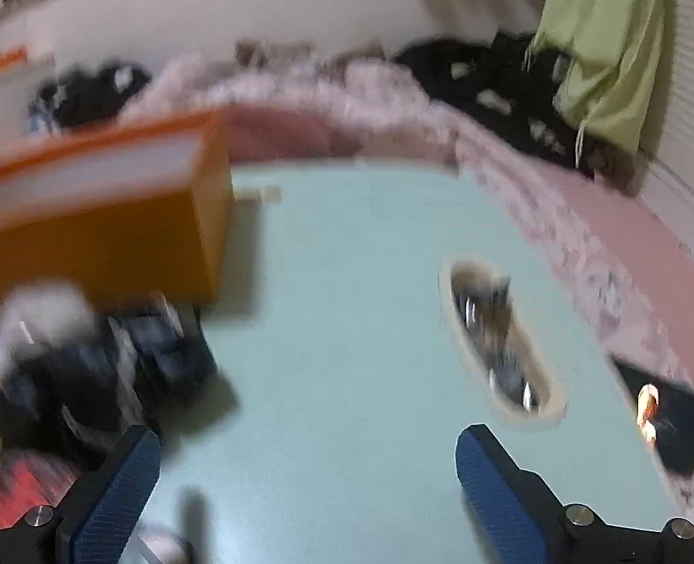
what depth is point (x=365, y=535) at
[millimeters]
It's 110 millimetres away.
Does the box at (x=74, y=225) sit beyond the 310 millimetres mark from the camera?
No
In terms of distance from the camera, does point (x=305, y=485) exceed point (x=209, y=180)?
No
